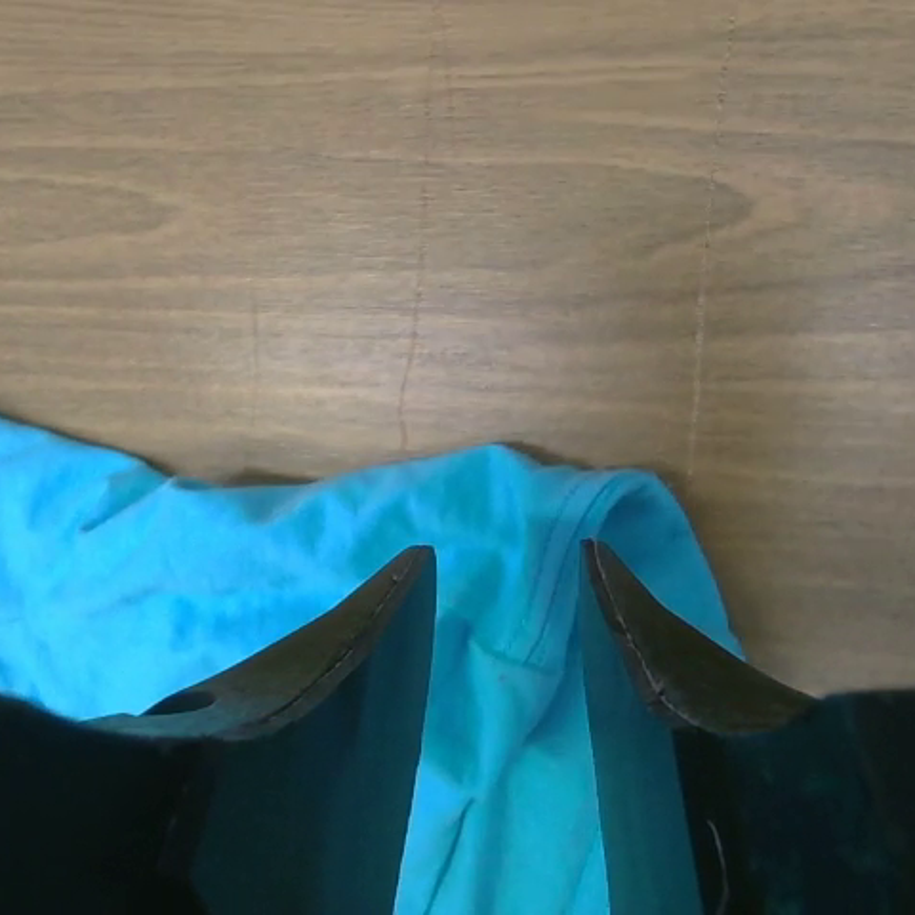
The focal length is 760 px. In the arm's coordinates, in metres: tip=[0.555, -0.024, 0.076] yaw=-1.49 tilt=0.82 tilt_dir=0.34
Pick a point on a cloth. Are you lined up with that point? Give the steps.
Cloth: at (94, 582)
Going straight down, the gripper lands at: (539, 536)
Gap right in the image ~ -0.129 m
Gap up in the image ~ -0.017 m
Image right, in the arm's axes = (cos(yaw), sin(yaw)) = (cos(-1.49), sin(-1.49)) = (0.081, -0.997)
Image up, in the arm's axes = (-sin(yaw), cos(yaw)) = (0.997, 0.081)
Move = gap right * image right + gap up * image up = -0.129 * (0.081, -0.997) + (-0.017) * (0.997, 0.081) = (-0.027, 0.127) m
Goal = tip + move = (0.555, -0.024) + (-0.027, 0.127) = (0.528, 0.103) m
Length of the move = sqrt((-0.027)**2 + 0.127**2) = 0.130 m
Lined up (within 0.02 m)? 0.130 >= 0.02, so no
